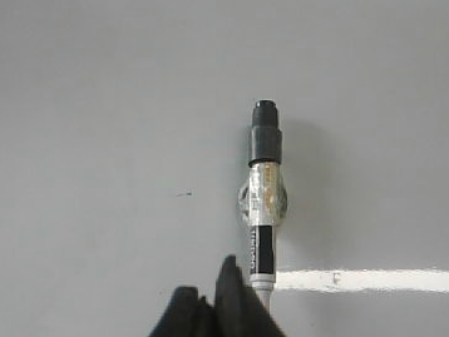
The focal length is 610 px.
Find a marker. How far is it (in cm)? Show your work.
Pixel: (265, 196)
Edges: (238, 204), (287, 204)
Span in the image = 287 − 238 = 49 px
Real span ≈ 3.1 cm
Depth = focal length × real span / span in the image = 610 × 3.1 / 49 = 38.6 cm
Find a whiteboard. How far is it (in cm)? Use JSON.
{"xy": [42, 144], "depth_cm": 39.7}
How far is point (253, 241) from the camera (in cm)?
35.6
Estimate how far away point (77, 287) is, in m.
0.375
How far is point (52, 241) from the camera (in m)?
0.382
